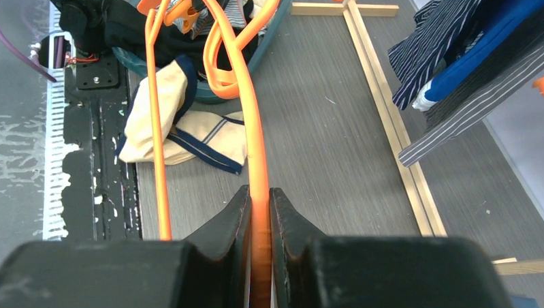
Q: delta depth pixel (252, 9) vs pixel (48, 133)?
(a) 9.3 centimeters
(b) 17.1 centimeters
A: (a) 9.3 centimeters
Q: How far back from the lens is pixel (528, 195)?
(a) 384.6 centimeters
(b) 108.7 centimeters
(c) 57.8 centimeters
(d) 204.4 centimeters
A: (c) 57.8 centimeters
Q: Find the real distance, not the image one, between pixel (252, 9) and pixel (48, 133).
(a) 86.3 centimeters
(b) 373.3 centimeters
(c) 41.5 centimeters
(d) 179.5 centimeters
A: (c) 41.5 centimeters
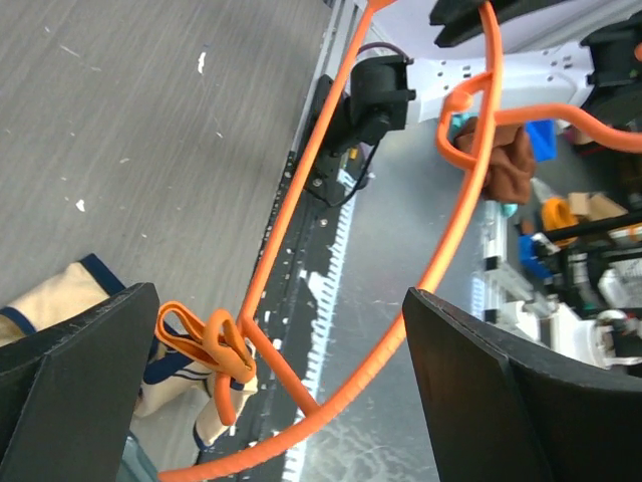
Q: delta depth pixel (197, 298) vs pixel (9, 151)?
(a) 3.5 centimeters
(b) 5.7 centimeters
(c) 9.5 centimeters
A: (c) 9.5 centimeters
Q: How far back from the lens is pixel (45, 36)?
(a) 114.7 centimeters
(b) 38.1 centimeters
(c) 66.1 centimeters
(d) 199.1 centimeters
A: (b) 38.1 centimeters
Q: Find the real distance, not the image one, between pixel (45, 36) and pixel (121, 327).
(a) 75.1 centimeters
(b) 39.9 centimeters
A: (b) 39.9 centimeters
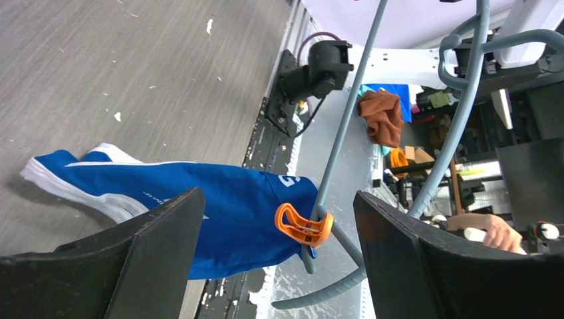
Q: delta depth pixel (426, 28) vs pixel (432, 56)?
(a) 34.9 centimeters
(b) 24.3 centimeters
A: (b) 24.3 centimeters
Q: How far back from the lens is pixel (246, 57)?
(a) 174.4 centimeters
(b) 96.6 centimeters
(c) 53.5 centimeters
A: (c) 53.5 centimeters
Q: Find the real distance, not the image one, between pixel (389, 64) and pixel (153, 68).
(a) 23.1 centimeters
(b) 8.4 centimeters
(c) 38.4 centimeters
(d) 13.9 centimeters
A: (c) 38.4 centimeters
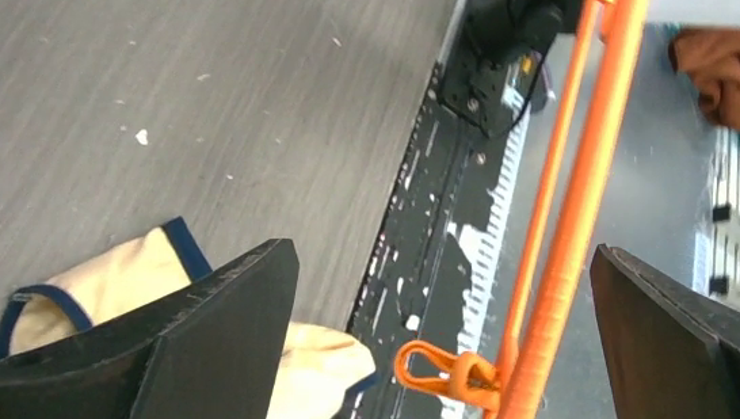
Q: How far back from the lens is pixel (63, 388)?
(a) 16.5 centimeters
(b) 10.3 centimeters
(c) 6.4 centimeters
A: (c) 6.4 centimeters
Q: Find the real distance, not the image one, between pixel (431, 404) and pixel (347, 152).
(a) 22.2 centimeters
(b) 11.2 centimeters
(c) 44.0 centimeters
A: (a) 22.2 centimeters
